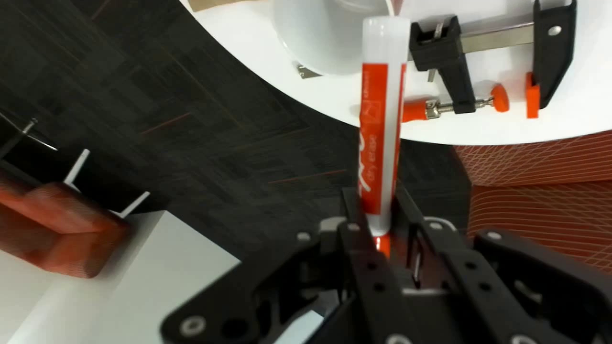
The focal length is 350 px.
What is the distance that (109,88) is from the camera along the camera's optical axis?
87.91 inches

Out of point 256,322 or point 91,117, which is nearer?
point 256,322

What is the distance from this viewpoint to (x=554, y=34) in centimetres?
26.0

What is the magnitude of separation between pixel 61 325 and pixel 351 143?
3880mm

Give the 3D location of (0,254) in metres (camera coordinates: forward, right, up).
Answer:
(4.231, -3.704, -0.982)

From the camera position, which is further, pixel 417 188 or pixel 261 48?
pixel 417 188

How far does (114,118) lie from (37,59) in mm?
554

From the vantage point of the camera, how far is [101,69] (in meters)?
2.075

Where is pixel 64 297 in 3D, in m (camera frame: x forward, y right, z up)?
(4.111, -2.857, -1.458)

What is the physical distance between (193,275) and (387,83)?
178.93 inches

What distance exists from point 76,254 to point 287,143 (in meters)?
3.374

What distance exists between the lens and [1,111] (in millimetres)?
3164

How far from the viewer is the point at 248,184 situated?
8.921 feet

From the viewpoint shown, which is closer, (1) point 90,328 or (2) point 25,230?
(1) point 90,328

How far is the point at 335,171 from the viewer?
2142 mm

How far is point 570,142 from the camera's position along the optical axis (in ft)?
2.362

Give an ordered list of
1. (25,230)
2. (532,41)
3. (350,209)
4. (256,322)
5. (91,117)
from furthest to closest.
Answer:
(25,230), (91,117), (532,41), (350,209), (256,322)

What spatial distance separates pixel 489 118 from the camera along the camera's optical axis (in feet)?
1.219

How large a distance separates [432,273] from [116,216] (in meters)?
4.590

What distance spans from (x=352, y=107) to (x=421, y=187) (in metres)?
1.665

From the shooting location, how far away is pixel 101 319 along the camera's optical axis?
348.7 cm

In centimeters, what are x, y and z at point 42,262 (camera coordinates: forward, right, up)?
(429.5, -324.7, -109.0)

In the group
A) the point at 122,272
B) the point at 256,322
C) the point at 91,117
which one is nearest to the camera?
the point at 256,322
